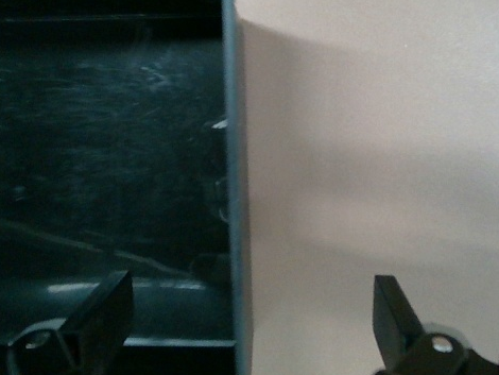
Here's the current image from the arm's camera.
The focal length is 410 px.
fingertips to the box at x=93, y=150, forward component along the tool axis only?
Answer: Roughly 10.3 centimetres ahead of the tips.
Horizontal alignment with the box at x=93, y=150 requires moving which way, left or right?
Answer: For the box at x=93, y=150, it's left.
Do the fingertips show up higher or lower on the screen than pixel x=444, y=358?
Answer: In the frame, the fingertips appear higher than pixel x=444, y=358.
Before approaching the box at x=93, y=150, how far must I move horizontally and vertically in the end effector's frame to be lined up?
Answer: Shift 10.9 centimetres to the left and 3.9 centimetres up.
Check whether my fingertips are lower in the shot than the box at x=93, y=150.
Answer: Yes.
